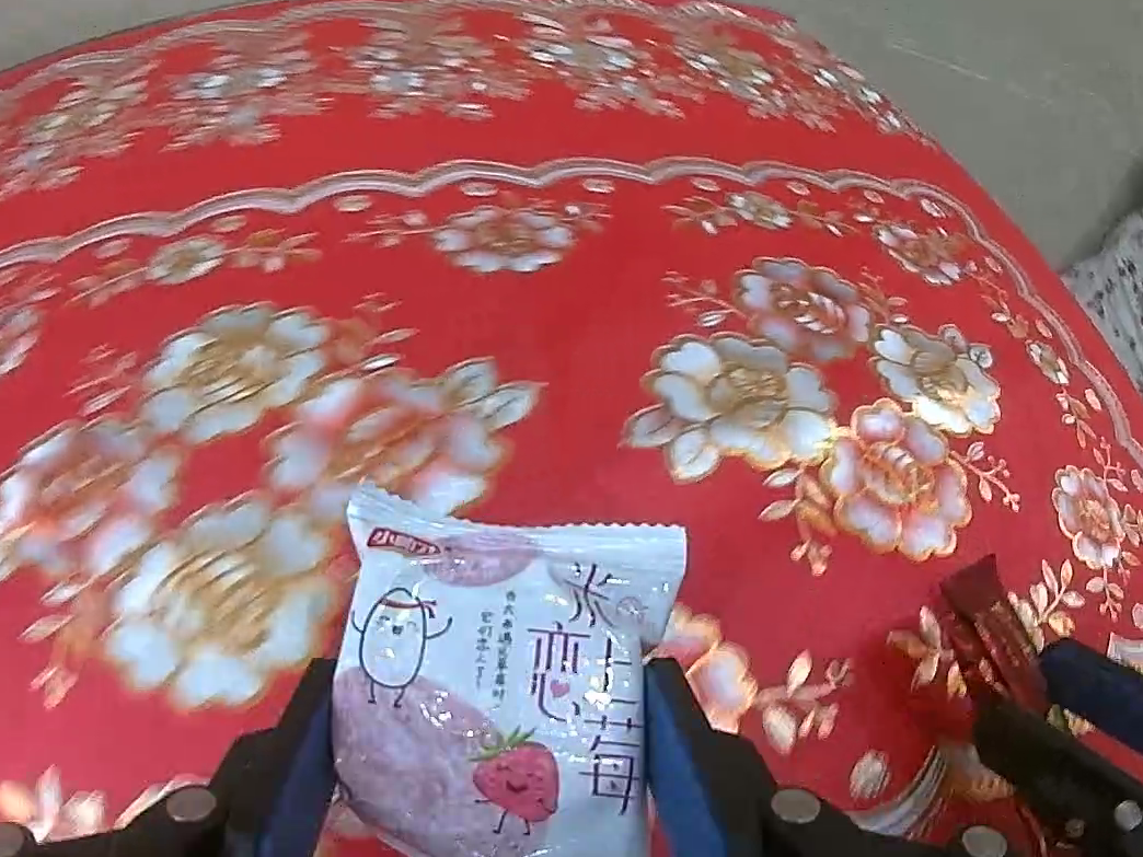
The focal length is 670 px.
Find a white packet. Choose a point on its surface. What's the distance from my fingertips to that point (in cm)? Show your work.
Where the fingertips would meet: pixel (487, 674), depth ≈ 13.1 cm
White packet: pixel (489, 673), depth ≈ 10.6 cm
Ahead = object depth - fingertip depth = 10.6 - 13.1 = -2.5 cm
Right of the fingertips ≈ 0.0 cm
Down from the fingertips ≈ -0.7 cm
Straight-line distance = √(ahead² + right² + down²) = √((-2.5)² + 0.0² + (-0.7)²) = 2.6 cm
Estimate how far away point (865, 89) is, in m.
0.367
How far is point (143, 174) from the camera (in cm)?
25.2
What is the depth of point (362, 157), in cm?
25.8
